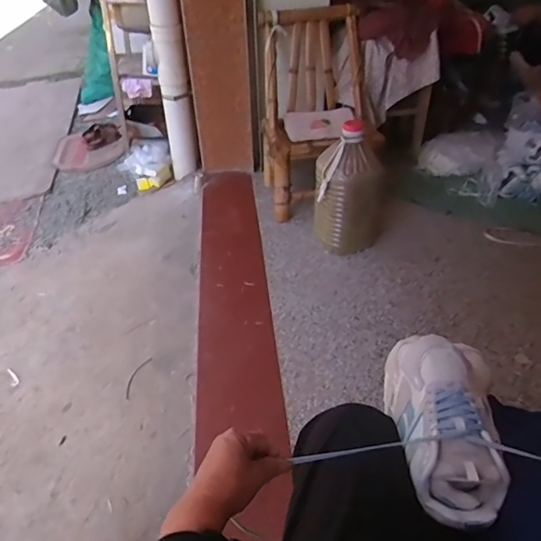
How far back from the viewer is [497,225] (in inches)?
57.48

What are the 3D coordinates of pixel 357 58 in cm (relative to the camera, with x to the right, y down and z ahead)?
(30.5, -74.2, 158.0)

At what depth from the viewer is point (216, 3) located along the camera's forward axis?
60.73 inches

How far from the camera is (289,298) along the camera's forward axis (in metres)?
1.331

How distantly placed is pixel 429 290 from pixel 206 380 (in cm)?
66.7

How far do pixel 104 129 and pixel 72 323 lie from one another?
1.465 metres

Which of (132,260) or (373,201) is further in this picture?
(132,260)

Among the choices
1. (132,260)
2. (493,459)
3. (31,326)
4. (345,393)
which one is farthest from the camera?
(132,260)

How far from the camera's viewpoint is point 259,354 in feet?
3.861

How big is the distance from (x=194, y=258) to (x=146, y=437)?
2.060ft

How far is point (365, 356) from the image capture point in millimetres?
1167

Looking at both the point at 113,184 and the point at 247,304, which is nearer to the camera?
the point at 247,304

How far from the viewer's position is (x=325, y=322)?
4.164 ft

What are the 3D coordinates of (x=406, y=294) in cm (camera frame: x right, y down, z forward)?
(38.6, 6.7, 129.7)

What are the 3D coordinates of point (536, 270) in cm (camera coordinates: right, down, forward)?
(73.4, 0.0, 126.4)

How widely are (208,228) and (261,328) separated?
492 mm

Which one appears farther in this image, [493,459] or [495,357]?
[495,357]

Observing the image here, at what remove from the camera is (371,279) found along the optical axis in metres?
1.371

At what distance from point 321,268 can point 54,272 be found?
950 millimetres

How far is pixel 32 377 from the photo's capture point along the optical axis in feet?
4.059

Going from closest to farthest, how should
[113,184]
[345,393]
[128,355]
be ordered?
[345,393], [128,355], [113,184]

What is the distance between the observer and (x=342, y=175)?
1297 mm

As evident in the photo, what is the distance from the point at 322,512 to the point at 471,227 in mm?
1217
